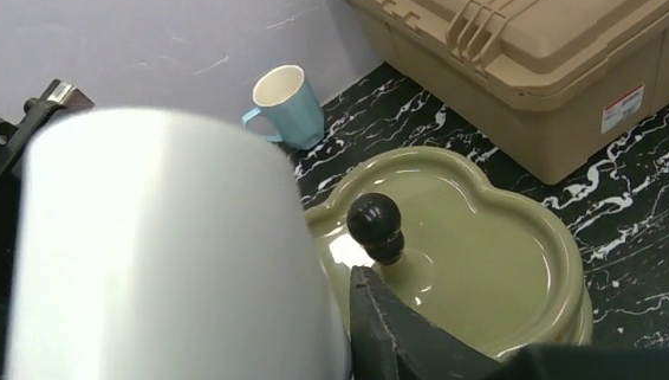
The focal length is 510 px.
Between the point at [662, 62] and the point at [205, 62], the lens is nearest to the point at [662, 62].
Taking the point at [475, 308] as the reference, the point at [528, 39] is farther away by 16 centimeters.
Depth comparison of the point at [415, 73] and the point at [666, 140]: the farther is the point at [415, 73].
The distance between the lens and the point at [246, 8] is 75 centimeters.
